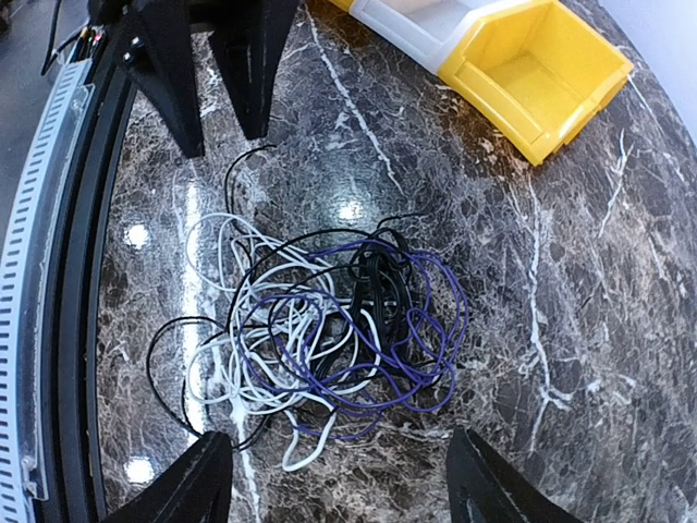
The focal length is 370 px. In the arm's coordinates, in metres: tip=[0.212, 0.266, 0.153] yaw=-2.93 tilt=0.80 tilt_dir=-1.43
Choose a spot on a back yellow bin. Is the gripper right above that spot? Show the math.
Back yellow bin: pixel (530, 64)
Spot straight below the gripper: (326, 418)
Error right in the image: about 0.227 m
Error up in the image: about 0.342 m
Image right, in the arm's axes = (cos(yaw), sin(yaw)) = (cos(-2.93), sin(-2.93)) = (-0.978, -0.210)
Image up, in the arm's axes = (-sin(yaw), cos(yaw)) = (0.210, -0.978)
Move = error right * image right + error up * image up = 0.227 * (-0.978, -0.210) + 0.342 * (0.210, -0.978) = (-0.150, -0.382) m
New position = tip + move = (0.212, 0.266) + (-0.150, -0.382) = (0.062, -0.116) m
Distance to move = sqrt((-0.150)^2 + (-0.382)^2) = 0.410 m
Lined up (within 0.02 m)? 0.410 >= 0.02, so no
